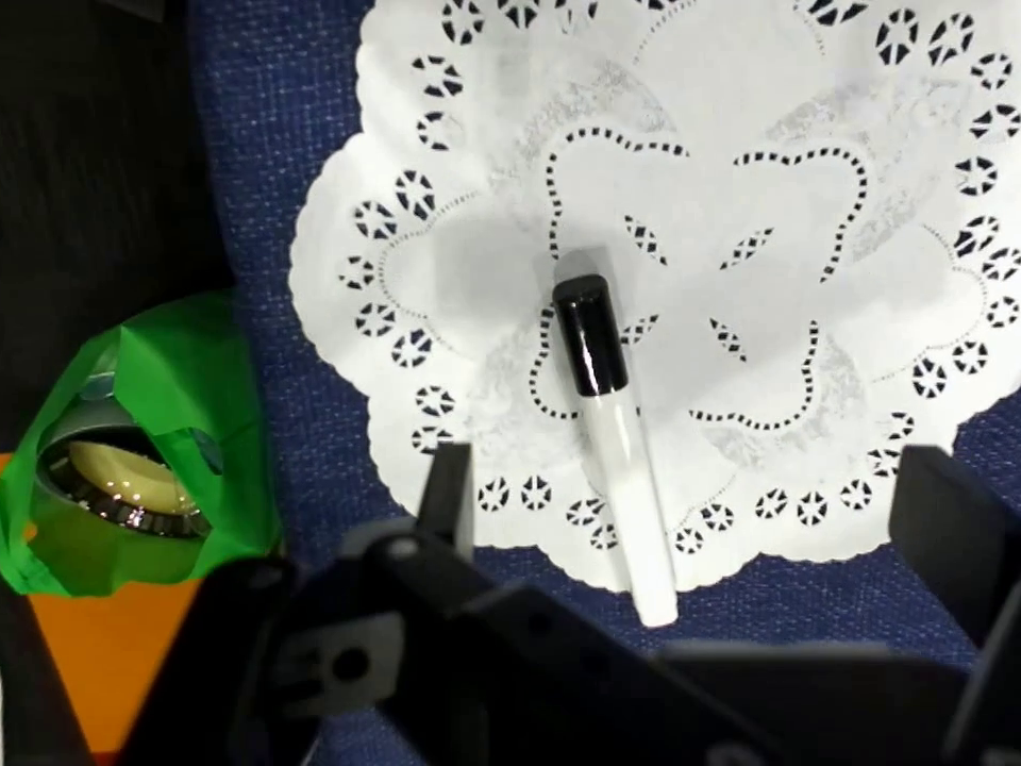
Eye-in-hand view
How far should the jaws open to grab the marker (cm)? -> 1.7 cm.
